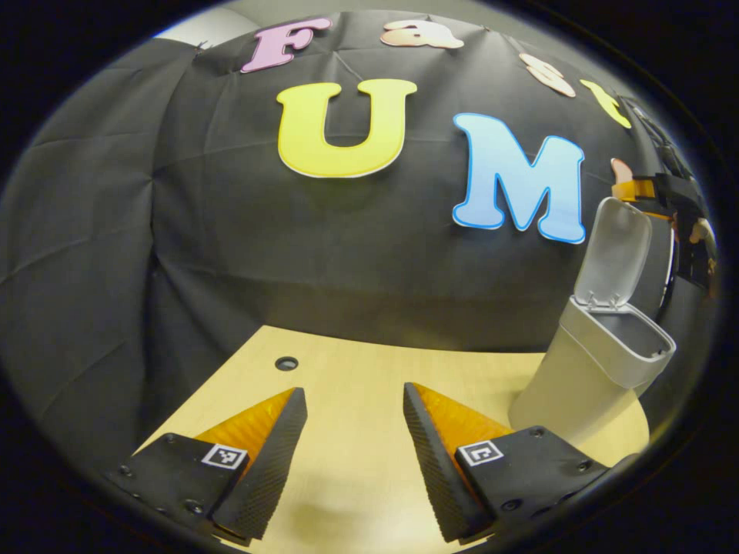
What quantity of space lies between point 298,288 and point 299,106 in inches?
20.96

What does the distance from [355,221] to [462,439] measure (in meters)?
0.514

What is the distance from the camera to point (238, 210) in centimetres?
54.4

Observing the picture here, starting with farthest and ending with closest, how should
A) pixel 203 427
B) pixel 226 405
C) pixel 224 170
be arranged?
pixel 224 170 > pixel 226 405 > pixel 203 427

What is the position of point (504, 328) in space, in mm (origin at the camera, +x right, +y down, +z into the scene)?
(376, 157, 596)

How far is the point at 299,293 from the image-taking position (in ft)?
2.024

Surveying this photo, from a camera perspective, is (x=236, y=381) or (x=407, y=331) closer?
(x=236, y=381)

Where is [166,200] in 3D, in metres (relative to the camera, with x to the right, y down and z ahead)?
(-0.629, -0.282, 0.543)

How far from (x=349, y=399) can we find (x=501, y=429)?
19.00 inches

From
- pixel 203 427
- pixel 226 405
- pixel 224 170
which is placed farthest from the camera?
pixel 224 170

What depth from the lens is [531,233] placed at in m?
0.504

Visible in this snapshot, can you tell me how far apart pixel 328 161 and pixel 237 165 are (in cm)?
24.9

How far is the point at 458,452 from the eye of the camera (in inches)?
2.53

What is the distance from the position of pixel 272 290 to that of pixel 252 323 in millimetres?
158

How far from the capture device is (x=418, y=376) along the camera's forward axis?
577 mm

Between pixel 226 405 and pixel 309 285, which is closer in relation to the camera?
pixel 226 405

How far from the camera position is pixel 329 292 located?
60.2 centimetres

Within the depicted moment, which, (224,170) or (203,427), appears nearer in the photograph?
(203,427)

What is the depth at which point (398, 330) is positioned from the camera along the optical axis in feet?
2.118

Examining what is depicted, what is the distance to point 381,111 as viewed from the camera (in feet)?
1.461

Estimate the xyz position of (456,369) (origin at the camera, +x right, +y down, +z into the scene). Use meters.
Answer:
(0.245, 0.286, 0.605)

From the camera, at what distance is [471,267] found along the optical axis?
0.549 meters

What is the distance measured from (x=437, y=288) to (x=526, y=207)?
0.322 metres
